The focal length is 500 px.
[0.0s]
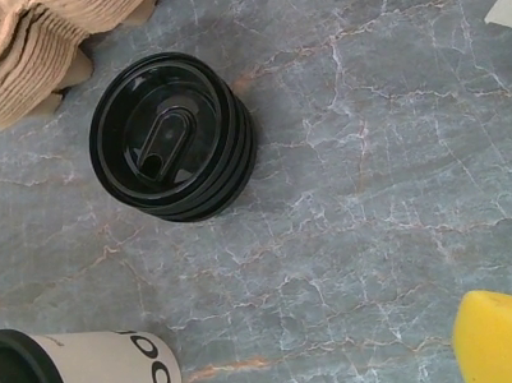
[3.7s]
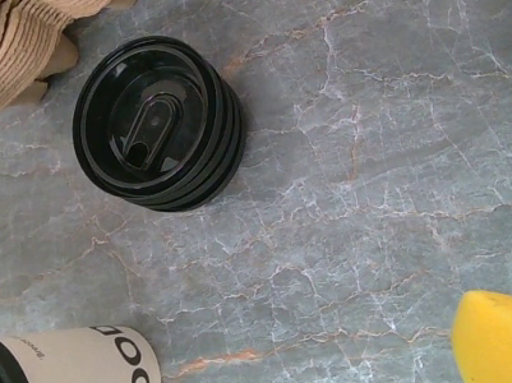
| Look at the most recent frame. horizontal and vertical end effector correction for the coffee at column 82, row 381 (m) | 0.062 to the left, 0.145 down |
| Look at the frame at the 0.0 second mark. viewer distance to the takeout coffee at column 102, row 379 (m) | 0.228 |
